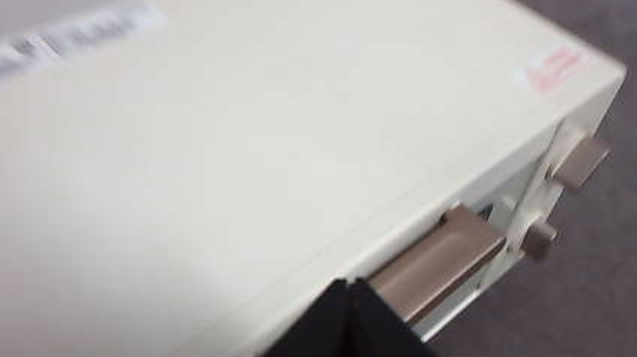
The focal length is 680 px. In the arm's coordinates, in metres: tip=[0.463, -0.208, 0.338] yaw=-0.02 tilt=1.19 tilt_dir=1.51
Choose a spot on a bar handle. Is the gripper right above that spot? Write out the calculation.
Bar handle: pixel (436, 272)
Spot straight below the gripper: below the image
Gap right in the image ≈ 0.047 m
Gap up in the image ≈ 0.110 m
Image right, in the arm's axes = (cos(yaw), sin(yaw)) = (cos(-0.02), sin(-0.02)) = (1.000, -0.020)
Image up, in the arm's axes = (-sin(yaw), cos(yaw)) = (0.020, 1.000)
Move = gap right × image right + gap up × image up = 0.047 × (1.000, -0.020) + 0.110 × (0.020, 1.000) = (0.049, 0.109) m
Goal = tip + move = (0.463, -0.208) + (0.049, 0.109) = (0.512, -0.099) m
Distance to move = √(0.049² + 0.109²) = 0.120 m
Lined up (within 0.02 m)? 0.120 ≥ 0.02, so no
